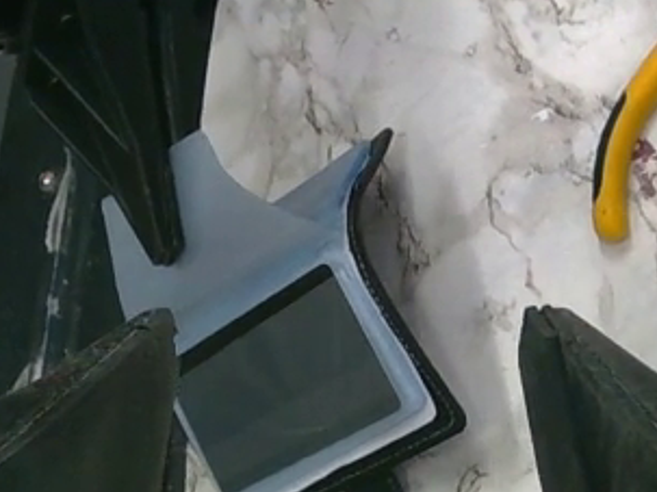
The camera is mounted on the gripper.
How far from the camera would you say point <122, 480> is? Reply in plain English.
I'd estimate 12.3 cm.

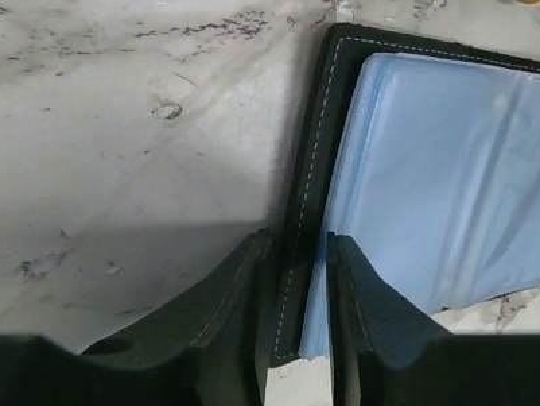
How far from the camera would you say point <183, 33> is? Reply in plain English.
I'd estimate 11.8 cm.

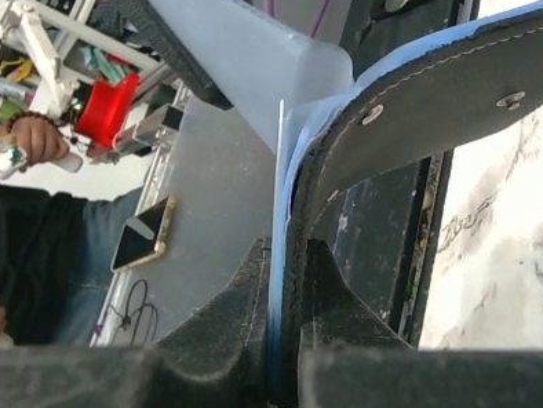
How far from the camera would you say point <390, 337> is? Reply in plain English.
I'd estimate 8.3 cm.

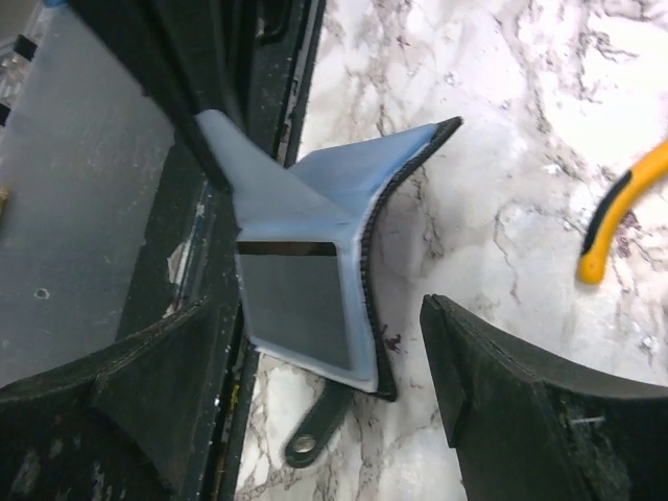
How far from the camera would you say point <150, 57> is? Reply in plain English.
I'd estimate 12.2 cm.

